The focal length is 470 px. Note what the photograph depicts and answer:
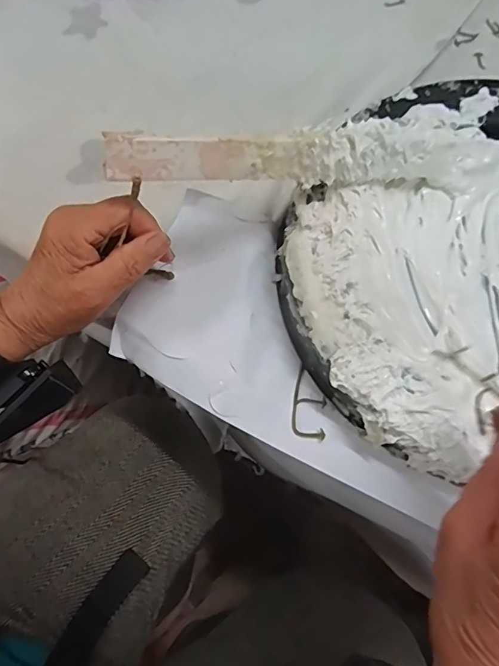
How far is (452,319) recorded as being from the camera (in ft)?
1.01

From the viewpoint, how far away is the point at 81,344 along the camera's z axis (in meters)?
0.69

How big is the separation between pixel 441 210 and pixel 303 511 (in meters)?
0.82

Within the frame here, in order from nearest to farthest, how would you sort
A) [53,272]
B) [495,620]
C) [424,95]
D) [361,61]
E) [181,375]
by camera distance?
[495,620] < [53,272] < [181,375] < [424,95] < [361,61]

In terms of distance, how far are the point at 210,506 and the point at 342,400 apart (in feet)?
0.80

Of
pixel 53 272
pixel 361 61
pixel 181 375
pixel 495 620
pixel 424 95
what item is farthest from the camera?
pixel 361 61

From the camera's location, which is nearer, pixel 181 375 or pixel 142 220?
pixel 142 220

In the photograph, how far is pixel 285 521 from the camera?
0.97 m

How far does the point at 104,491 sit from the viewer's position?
416 mm

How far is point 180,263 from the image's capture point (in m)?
0.35

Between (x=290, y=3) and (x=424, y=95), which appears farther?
(x=290, y=3)

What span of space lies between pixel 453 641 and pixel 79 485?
0.33 m

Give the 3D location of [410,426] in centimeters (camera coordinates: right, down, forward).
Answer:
(9.0, 5.3, 27.3)

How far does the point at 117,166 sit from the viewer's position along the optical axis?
25.8cm

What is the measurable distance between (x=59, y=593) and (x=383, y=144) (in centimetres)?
40.5

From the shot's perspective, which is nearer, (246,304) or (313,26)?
(246,304)

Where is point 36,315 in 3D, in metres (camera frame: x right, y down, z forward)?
(-0.136, -0.011, 0.292)

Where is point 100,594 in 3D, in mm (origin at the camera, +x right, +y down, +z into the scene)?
(-120, 209, 370)

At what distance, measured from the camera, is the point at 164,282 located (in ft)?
1.13

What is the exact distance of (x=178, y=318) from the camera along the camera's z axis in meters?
0.33

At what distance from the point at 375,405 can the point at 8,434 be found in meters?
0.25

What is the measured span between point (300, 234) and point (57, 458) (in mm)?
312

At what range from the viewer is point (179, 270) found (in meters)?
0.34
